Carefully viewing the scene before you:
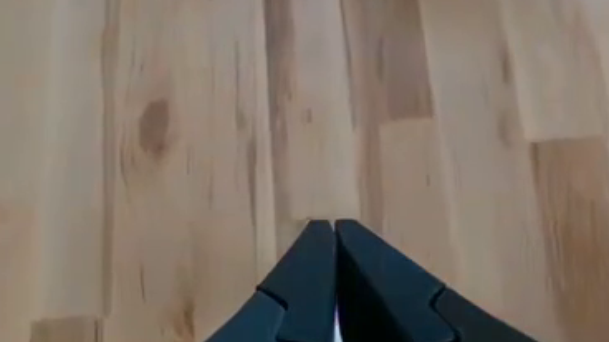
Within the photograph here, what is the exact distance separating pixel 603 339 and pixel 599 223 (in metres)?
0.054

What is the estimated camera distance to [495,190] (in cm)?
27.2

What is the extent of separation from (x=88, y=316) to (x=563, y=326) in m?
0.235

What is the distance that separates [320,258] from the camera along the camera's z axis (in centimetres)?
8.4

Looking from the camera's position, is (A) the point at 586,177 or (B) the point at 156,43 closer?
(A) the point at 586,177

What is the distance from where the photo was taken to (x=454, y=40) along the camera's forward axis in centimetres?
29.1

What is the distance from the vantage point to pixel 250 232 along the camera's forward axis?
27.9 cm

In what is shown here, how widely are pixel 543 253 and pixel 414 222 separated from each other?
0.063m

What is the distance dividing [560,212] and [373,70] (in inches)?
4.68

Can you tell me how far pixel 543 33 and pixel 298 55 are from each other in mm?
133

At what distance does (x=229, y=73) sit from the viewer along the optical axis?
29.9cm

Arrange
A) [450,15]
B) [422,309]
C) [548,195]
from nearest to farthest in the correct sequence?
[422,309]
[548,195]
[450,15]

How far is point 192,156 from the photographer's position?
29.1 centimetres

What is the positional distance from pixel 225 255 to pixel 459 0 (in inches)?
7.43

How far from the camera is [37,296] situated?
282 millimetres

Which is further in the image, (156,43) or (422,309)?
(156,43)

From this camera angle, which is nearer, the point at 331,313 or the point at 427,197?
the point at 331,313

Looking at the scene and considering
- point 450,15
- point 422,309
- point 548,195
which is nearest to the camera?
point 422,309

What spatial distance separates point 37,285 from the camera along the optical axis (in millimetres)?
284

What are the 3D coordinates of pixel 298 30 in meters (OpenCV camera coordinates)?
(-0.003, -0.080, 0.301)

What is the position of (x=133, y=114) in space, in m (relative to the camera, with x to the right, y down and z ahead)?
(-0.098, -0.032, 0.300)

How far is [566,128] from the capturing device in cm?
27.5

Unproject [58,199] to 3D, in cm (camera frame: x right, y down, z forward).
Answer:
(-13.7, 1.5, 29.3)
